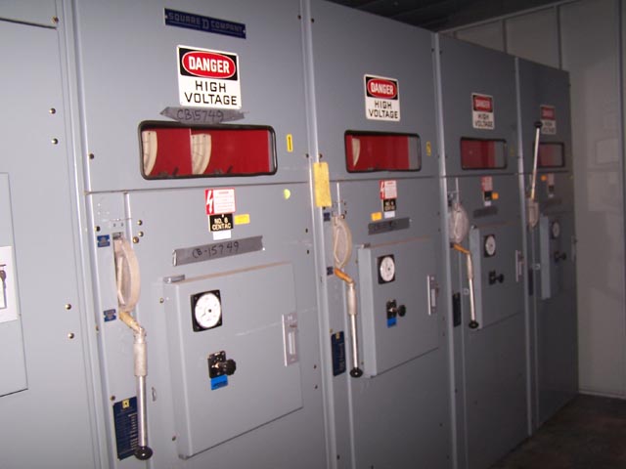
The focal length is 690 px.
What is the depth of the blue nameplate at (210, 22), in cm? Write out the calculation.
Edge pixels: (164, 16), (246, 31)
True span ≈ 25.4 cm
Span in the image = sqrt((246 - 164)^2 + (31 - 16)^2) = 83 px
Distance = focal length * true span / span in the image = 690 * 25.4 / 83 = 211.2 cm
